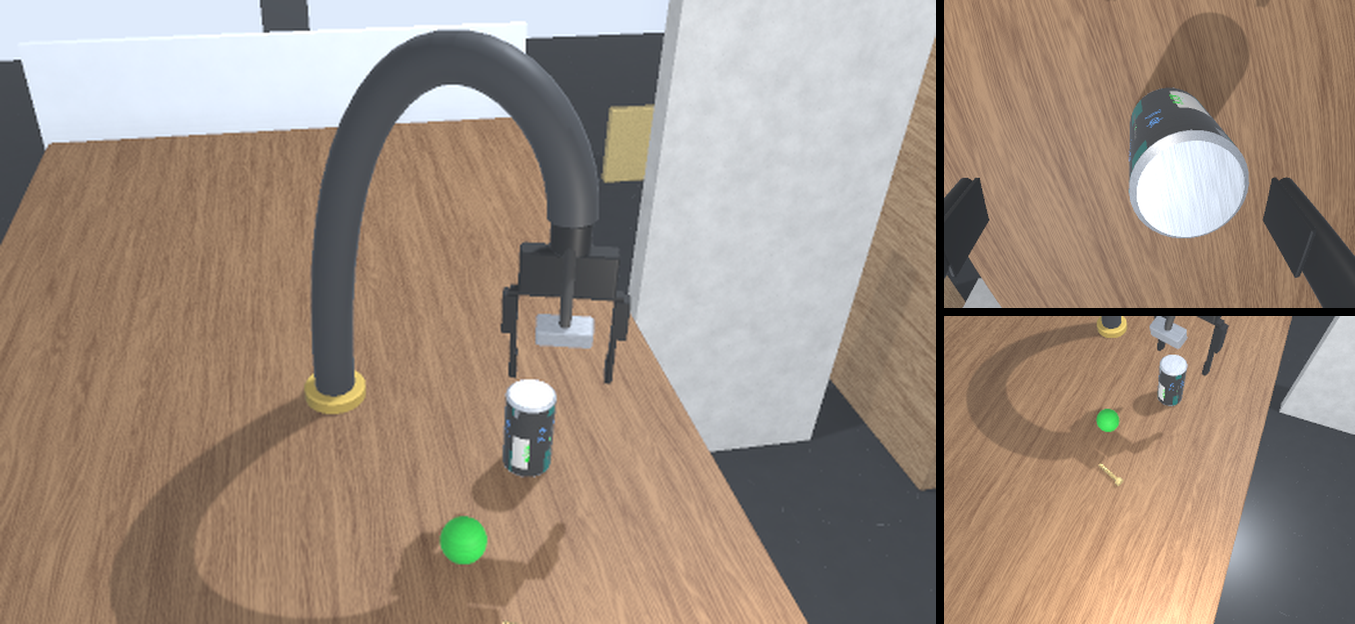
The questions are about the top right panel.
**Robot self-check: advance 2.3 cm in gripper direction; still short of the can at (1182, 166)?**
yes

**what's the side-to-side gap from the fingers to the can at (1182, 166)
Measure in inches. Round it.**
right by 1

